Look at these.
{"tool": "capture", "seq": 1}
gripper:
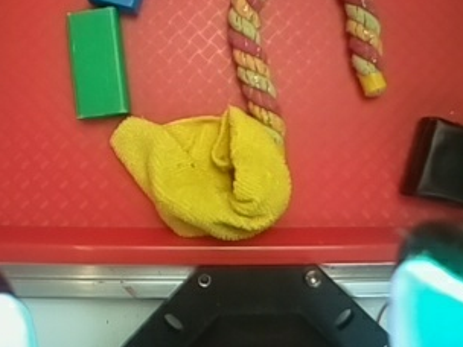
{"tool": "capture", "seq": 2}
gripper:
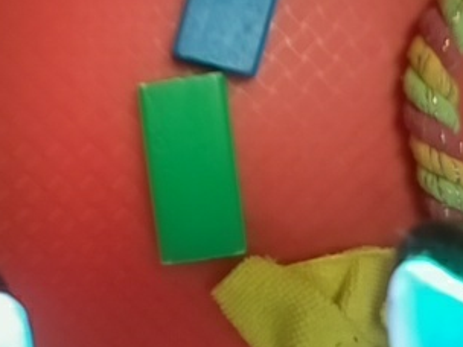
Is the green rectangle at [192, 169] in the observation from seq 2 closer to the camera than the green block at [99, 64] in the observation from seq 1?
Yes.
